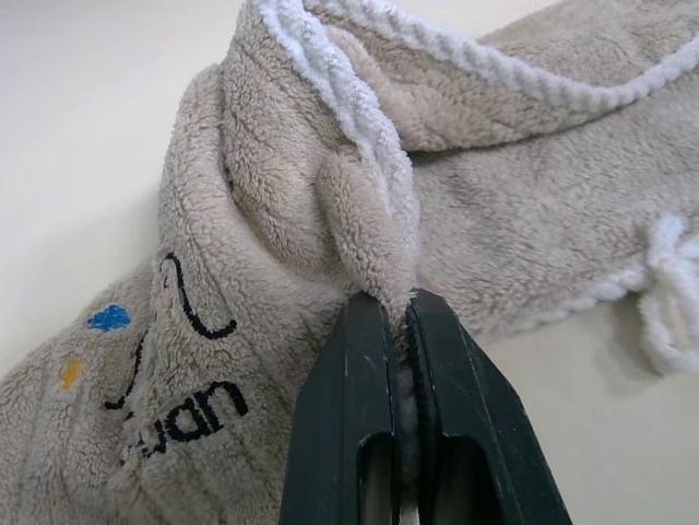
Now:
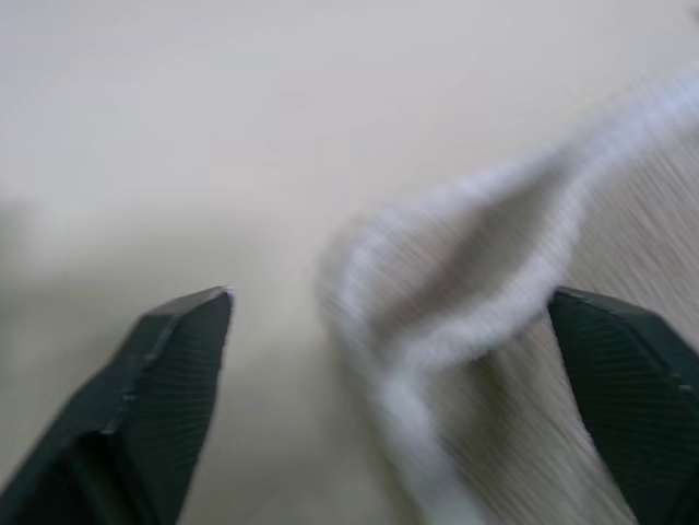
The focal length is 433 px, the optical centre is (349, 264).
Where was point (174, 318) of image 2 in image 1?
on the gripper
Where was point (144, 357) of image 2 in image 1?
on the gripper
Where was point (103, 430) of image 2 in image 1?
on the gripper
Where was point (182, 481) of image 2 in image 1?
on the gripper
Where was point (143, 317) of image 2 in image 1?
on the gripper
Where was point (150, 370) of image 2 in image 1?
on the gripper
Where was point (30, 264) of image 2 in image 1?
out of view
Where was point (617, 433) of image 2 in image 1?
on the gripper
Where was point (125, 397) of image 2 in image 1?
on the gripper
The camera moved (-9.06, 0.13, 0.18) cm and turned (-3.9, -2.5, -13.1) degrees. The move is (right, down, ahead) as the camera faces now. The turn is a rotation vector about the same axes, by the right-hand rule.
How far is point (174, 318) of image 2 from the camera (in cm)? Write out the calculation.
Match in image 1: it moves with the camera, so can't triangulate
Depth by eye ≈ 7.3 cm
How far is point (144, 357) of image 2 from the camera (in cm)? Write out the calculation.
Match in image 1: it moves with the camera, so can't triangulate
Depth by eye ≈ 6.4 cm
